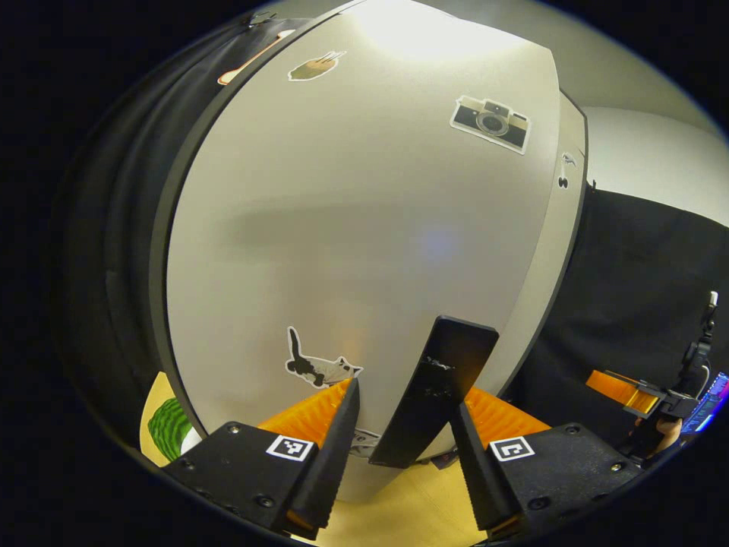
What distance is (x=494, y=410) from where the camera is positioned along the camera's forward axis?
0.284ft

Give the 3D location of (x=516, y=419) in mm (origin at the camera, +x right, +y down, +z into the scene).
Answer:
(65, 76, 74)

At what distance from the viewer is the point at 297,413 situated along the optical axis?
93mm

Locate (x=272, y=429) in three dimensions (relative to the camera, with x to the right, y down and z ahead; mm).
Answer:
(-42, 72, 76)

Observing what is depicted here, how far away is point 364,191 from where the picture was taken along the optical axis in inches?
4.78

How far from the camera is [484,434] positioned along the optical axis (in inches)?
2.71

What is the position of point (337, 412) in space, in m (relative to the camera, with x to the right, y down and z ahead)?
(-0.016, 0.074, 0.098)

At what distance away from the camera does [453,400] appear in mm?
109

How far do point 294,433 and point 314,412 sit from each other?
20 millimetres

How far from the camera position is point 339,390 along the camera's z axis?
12.2 centimetres

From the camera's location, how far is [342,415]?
0.314ft

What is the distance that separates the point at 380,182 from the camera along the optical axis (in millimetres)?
120

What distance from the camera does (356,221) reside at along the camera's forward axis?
0.125 m
